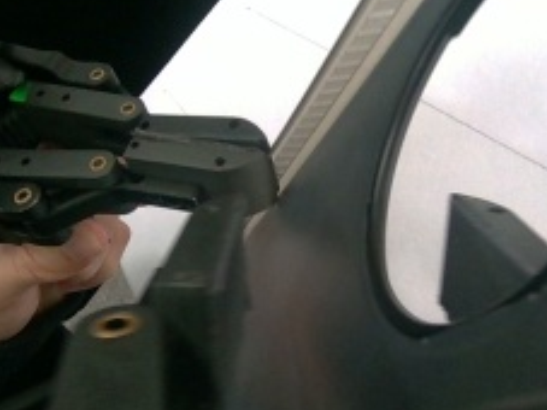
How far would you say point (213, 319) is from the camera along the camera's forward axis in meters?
0.074

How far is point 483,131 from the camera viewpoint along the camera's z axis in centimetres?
22.5

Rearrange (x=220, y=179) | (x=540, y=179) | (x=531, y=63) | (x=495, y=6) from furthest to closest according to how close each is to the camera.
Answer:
(x=495, y=6) → (x=531, y=63) → (x=540, y=179) → (x=220, y=179)

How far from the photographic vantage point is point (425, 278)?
0.700 ft

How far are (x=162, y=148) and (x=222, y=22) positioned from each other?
315mm

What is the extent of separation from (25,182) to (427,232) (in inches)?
6.10

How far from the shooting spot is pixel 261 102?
34.9cm

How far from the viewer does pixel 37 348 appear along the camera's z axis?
0.805 ft

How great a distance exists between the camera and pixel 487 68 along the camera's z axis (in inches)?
9.39

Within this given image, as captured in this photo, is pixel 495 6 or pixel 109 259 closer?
pixel 109 259

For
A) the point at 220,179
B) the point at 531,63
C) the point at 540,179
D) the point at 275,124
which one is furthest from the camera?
the point at 275,124

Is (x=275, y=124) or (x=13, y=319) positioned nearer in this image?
(x=13, y=319)

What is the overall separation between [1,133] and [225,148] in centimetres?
7.4

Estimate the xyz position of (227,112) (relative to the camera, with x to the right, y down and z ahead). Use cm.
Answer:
(-3.2, -6.5, 37.3)

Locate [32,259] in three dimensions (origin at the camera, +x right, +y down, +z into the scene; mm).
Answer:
(-80, 18, 179)

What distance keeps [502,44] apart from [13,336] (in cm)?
25.1

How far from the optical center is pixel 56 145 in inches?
6.72

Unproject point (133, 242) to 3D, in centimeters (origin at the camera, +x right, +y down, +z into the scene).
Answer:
(-9.9, 2.7, 37.7)

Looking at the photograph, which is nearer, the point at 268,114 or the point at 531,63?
the point at 531,63

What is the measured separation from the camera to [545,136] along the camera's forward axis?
8.08 inches

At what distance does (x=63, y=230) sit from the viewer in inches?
6.13

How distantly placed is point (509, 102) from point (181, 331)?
0.199 metres

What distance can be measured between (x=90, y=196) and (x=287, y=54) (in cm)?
23.7
